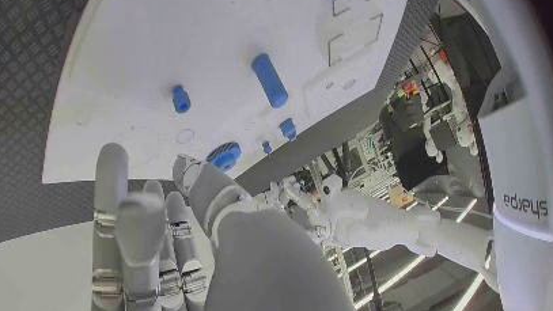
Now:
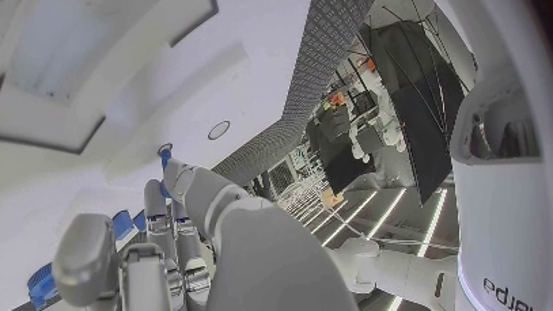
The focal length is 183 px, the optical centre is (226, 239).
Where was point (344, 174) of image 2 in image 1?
[415, 172]
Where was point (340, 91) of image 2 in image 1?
[413, 79]
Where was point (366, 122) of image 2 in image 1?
[439, 117]
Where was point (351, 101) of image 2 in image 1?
[424, 91]
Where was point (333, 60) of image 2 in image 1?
[409, 48]
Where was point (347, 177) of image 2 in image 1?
[418, 175]
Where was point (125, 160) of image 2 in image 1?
[314, 74]
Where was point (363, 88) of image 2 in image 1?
[436, 80]
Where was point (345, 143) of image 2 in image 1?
[418, 137]
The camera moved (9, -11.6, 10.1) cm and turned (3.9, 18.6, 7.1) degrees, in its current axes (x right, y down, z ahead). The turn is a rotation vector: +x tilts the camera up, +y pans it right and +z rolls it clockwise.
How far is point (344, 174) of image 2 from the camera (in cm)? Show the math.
In image 1: (415, 172)
Lens distortion: too large to triangulate
Estimated depth ≈ 214.6 cm
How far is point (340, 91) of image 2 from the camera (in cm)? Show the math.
In image 1: (413, 79)
Lens distortion: too large to triangulate
Estimated depth ≈ 113.2 cm
